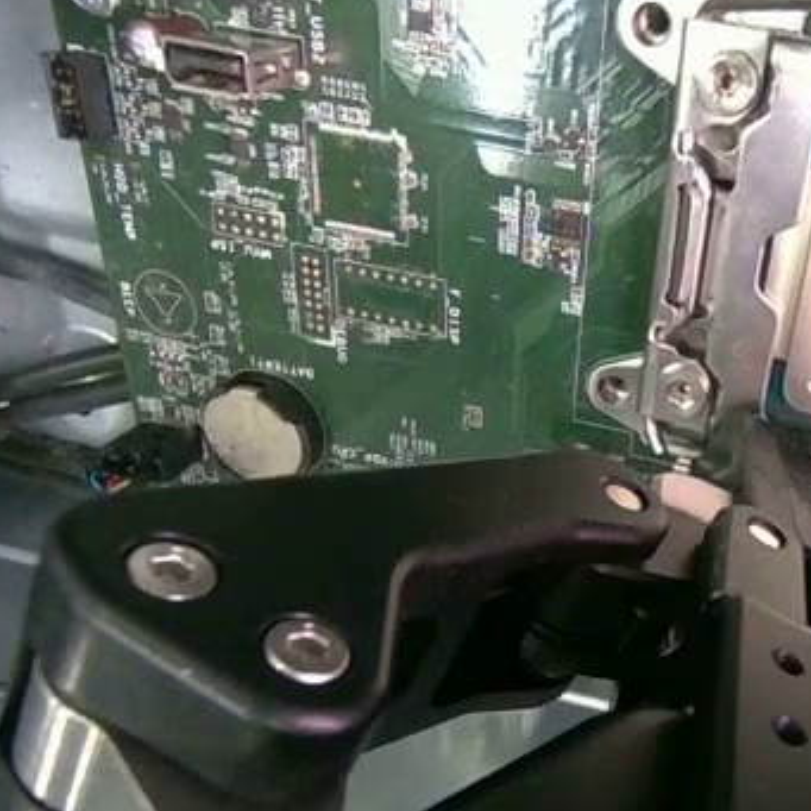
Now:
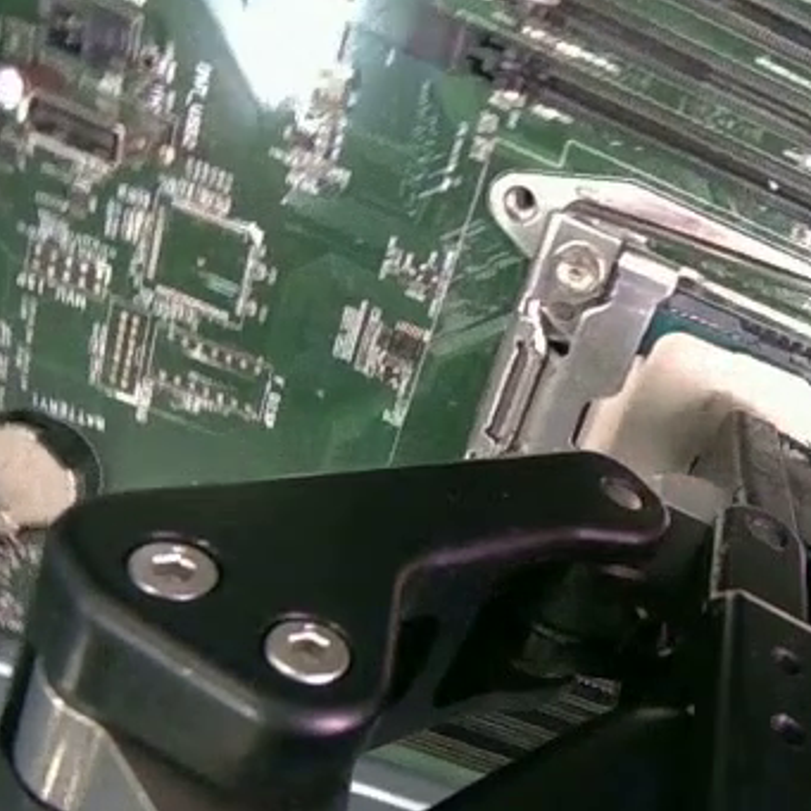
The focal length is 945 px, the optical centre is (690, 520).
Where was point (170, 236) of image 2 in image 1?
[324, 164]
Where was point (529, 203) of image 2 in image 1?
[662, 22]
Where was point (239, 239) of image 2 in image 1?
[385, 149]
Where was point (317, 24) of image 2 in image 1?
out of view
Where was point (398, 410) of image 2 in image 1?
[575, 297]
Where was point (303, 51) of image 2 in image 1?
out of view
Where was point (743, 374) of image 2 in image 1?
out of view
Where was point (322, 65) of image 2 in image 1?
out of view
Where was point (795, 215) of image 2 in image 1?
out of view
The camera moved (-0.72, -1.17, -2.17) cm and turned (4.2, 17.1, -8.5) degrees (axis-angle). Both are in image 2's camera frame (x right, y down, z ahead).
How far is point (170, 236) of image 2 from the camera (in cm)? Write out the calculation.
Same point in image 1: (324, 164)
Lens distortion: small
With the camera's turn undone = (324, 164) rotated by (-4.2, -17.1, 8.5) degrees = (29, 108)
Shift in x = 29 - 170 = -141 px
Pixels from centre = 29 - 690 = -661 px
Depth = (focal length * move right - pixels from centre * move ahead) / shift = (945 * (-0.72) - (-661) * (-2.17)) / (-141) = (-680.4 - 1434.37) / (-141) = -2114.77 / (-141) = 15.0 cm
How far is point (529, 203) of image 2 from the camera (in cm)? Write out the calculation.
Same point in image 1: (662, 22)
Lens distortion: small
With the camera's turn undone = (662, 22) rotated by (-4.2, -17.1, 8.5) degrees = (448, 69)
Shift in y = 69 - 203 = -134 px
Pixels from centre = 69 - 520 = -451 px
Depth = (focal length * move down - pixels from centre * move ahead) / shift = (945 * (-1.17) - (-451) * (-2.17)) / (-134) = (-1105.65 - 978.67) / (-134) = -2084.32 / (-134) = 15.6 cm
